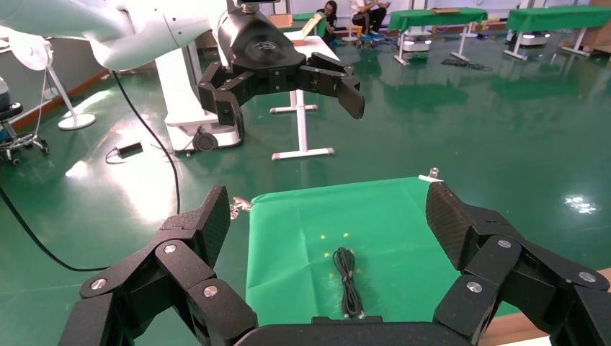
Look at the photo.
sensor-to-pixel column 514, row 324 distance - 56.7 cm
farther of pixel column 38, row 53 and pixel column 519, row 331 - pixel column 38, row 53
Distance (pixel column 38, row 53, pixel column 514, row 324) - 305.6 cm
